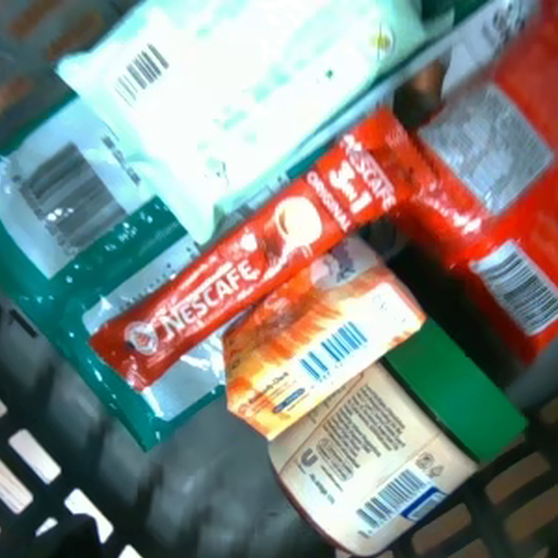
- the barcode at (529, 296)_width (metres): 0.020
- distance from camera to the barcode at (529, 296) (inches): 9.4
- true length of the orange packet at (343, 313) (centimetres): 7.3
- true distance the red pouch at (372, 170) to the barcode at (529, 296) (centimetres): 8.0
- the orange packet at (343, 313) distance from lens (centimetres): 20.6
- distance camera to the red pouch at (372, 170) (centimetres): 22.1
